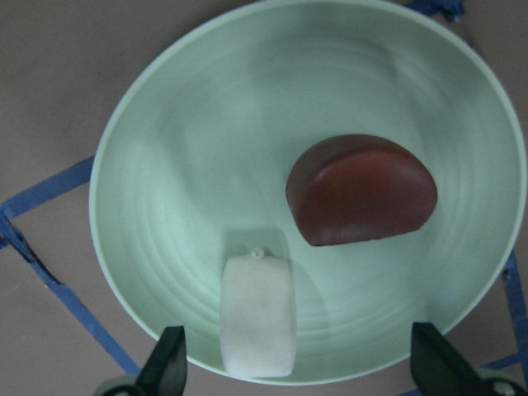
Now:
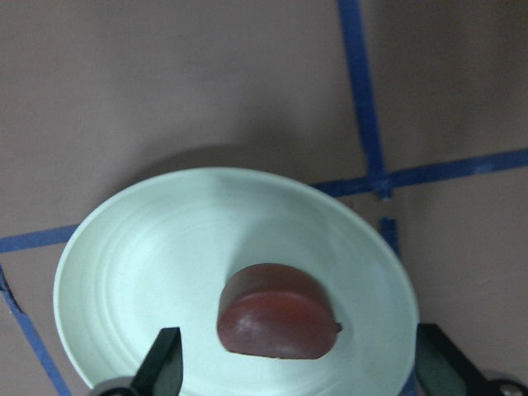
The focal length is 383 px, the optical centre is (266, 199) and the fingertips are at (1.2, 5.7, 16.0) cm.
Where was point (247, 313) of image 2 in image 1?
[326, 191]
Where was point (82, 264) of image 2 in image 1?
[115, 198]
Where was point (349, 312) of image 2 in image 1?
[440, 175]
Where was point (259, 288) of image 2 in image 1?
[331, 158]
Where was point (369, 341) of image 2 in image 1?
[467, 205]
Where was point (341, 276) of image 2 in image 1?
[419, 134]
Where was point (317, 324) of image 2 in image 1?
[409, 183]
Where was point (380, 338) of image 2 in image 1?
[480, 196]
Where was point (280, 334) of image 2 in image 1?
[372, 207]
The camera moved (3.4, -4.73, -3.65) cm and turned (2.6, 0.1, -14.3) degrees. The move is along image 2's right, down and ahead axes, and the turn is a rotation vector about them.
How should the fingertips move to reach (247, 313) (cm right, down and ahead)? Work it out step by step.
In image 1: (326, 191)
Lens distortion: small
Without the rotation = (326, 191) rotated by (-2.6, -0.1, 14.3) degrees = (323, 223)
Parallax in y = 223 - 313 = -90 px
Pixels from centre = 223 - 199 = 24 px
Depth = (focal length * move down - pixels from centre * move ahead) / parallax = (383 * (-4.73) - 24 * (-3.65)) / (-90) = (-1811.59 - (-87.6)) / (-90) = -1723.99 / (-90) = 19.2 cm
Right of the camera = (x - centre x) * depth / focal length = (247 - 266) * 19.2 / 383 = -1.0 cm
Down from the camera = (y - centre y) * depth / focal length = (313 - 199) * 19.2 / 383 = 5.7 cm
From the fingertips = (right, down, depth) - fingertips = (-1.0, 5.7, 19.2) - (1.2, 5.7, 16.0) = (-2.2, 0.0, 3.2) cm
Between the fingers? no
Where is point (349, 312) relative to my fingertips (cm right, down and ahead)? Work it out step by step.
In image 1: (440, 175)
Lens distortion: small
Without the rotation = (440, 175) rotated by (-2.6, -0.1, 14.3) degrees = (438, 236)
Parallax in x = 438 - 349 = 89 px
Pixels from centre = 438 - 266 = 172 px
Depth = (focal length * move right - pixels from centre * move ahead) / parallax = (383 * 3.4 - 172 * (-3.65)) / 89 = (1302.2 - (-627.8)) / 89 = 1930 / 89 = 21.7 cm
Right of the camera = (x - centre x) * depth / focal length = (349 - 266) * 21.7 / 383 = 4.7 cm
Down from the camera = (y - centre y) * depth / focal length = (312 - 199) * 21.7 / 383 = 6.4 cm
From the fingertips = (right, down, depth) - fingertips = (4.7, 6.4, 21.7) - (1.2, 5.7, 16.0) = (3.5, 0.7, 5.7) cm
Between the fingers? no
